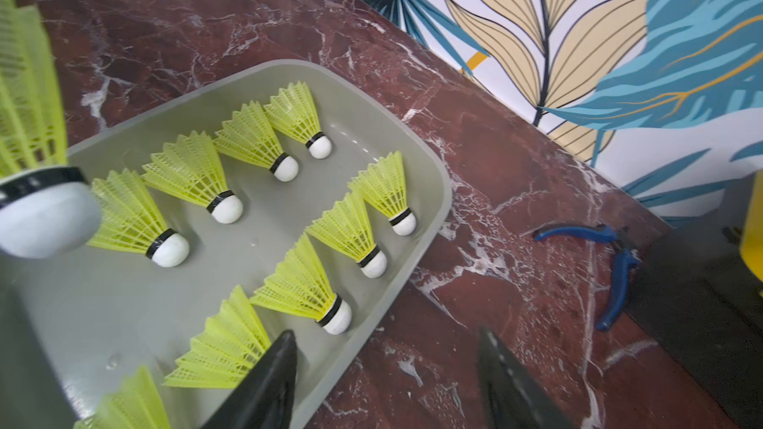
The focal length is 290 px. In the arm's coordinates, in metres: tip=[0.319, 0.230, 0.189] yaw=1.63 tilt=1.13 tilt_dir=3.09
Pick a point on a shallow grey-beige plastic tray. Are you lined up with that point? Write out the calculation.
Shallow grey-beige plastic tray: pixel (89, 312)
Where the gripper would land if lowered vertically: (344, 377)
Error right in the picture: about -0.193 m
Error up in the picture: about 0.038 m
Picture right, in the arm's axes = (cos(yaw), sin(yaw)) = (cos(1.63), sin(1.63)) = (-0.059, 0.998)
Picture up, in the arm's axes = (-sin(yaw), cos(yaw)) = (-0.998, -0.059)
Move = error right * picture right + error up * picture up = -0.193 * (-0.059, 0.998) + 0.038 * (-0.998, -0.059) = (-0.027, -0.195) m
Goal = tip + move = (0.319, 0.230) + (-0.027, -0.195) = (0.292, 0.035) m
Distance to move = sqrt((-0.027)^2 + (-0.195)^2) = 0.197 m
Lined up (within 0.02 m)? 0.197 >= 0.02, so no
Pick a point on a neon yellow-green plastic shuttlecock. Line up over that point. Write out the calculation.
Neon yellow-green plastic shuttlecock: pixel (227, 349)
Where the gripper would land if lowered vertically: (344, 377)
Error right in the picture: about -0.076 m
Error up in the picture: about 0.014 m
Picture right, in the arm's axes = (cos(yaw), sin(yaw)) = (cos(1.63), sin(1.63)) = (-0.059, 0.998)
Picture up, in the arm's axes = (-sin(yaw), cos(yaw)) = (-0.998, -0.059)
Move = error right * picture right + error up * picture up = -0.076 * (-0.059, 0.998) + 0.014 * (-0.998, -0.059) = (-0.009, -0.077) m
Goal = tip + move = (0.319, 0.230) + (-0.009, -0.077) = (0.310, 0.153) m
Distance to move = sqrt((-0.009)^2 + (-0.077)^2) = 0.078 m
Lined up already (within 0.02 m)? 0.078 >= 0.02, so no
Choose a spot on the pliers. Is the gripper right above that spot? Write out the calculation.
Pliers: pixel (602, 234)
Where the gripper would land if lowered vertically: (344, 377)
Error right in the picture: about 0.313 m
Error up in the picture: about 0.152 m
Picture right, in the arm's axes = (cos(yaw), sin(yaw)) = (cos(1.63), sin(1.63)) = (-0.059, 0.998)
Picture up, in the arm's axes = (-sin(yaw), cos(yaw)) = (-0.998, -0.059)
Move = error right * picture right + error up * picture up = 0.313 * (-0.059, 0.998) + 0.152 * (-0.998, -0.059) = (-0.170, 0.303) m
Goal = tip + move = (0.319, 0.230) + (-0.170, 0.303) = (0.149, 0.533) m
Distance to move = sqrt((-0.170)^2 + 0.303^2) = 0.347 m
Lined up (within 0.02 m)? 0.347 >= 0.02, so no
